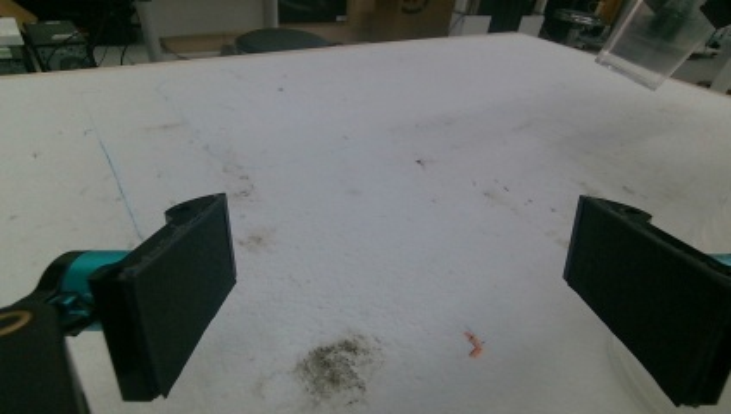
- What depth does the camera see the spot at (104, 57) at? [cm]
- Close to 165.4 cm.
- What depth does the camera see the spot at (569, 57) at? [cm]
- Close to 56.2 cm.
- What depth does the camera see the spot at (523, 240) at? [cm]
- Close to 20.2 cm.
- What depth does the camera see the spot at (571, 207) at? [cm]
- Close to 23.3 cm.
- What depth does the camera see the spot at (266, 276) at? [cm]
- Close to 16.3 cm.
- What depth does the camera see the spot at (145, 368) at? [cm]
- Close to 6.2 cm.
